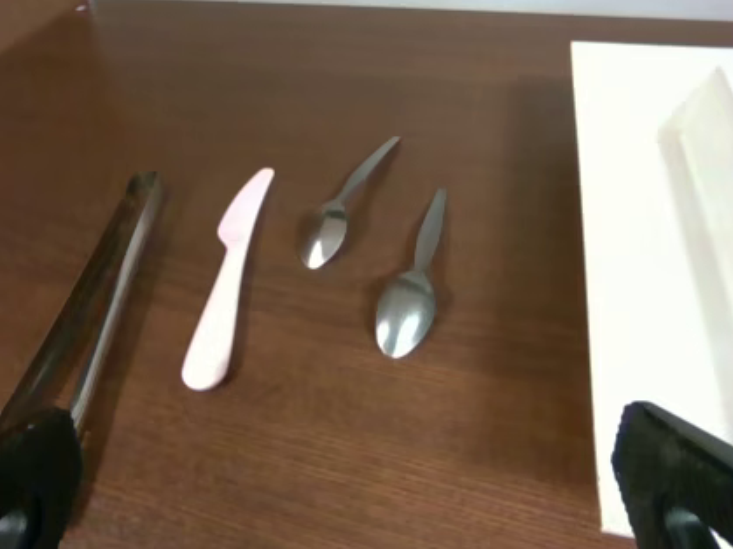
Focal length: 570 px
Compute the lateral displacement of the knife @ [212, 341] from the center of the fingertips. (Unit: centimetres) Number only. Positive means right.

-6.8

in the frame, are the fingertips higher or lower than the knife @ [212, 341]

lower

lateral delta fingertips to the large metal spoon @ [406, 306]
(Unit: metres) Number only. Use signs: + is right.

+0.027

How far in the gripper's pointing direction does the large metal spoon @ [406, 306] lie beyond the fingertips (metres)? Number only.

0.161

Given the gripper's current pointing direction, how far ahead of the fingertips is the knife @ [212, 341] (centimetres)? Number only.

15.7

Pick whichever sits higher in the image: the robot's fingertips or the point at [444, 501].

the robot's fingertips

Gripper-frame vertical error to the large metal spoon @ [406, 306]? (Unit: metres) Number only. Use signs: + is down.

+0.079

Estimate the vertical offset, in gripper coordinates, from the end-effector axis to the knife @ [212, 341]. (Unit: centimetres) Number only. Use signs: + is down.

+9.7

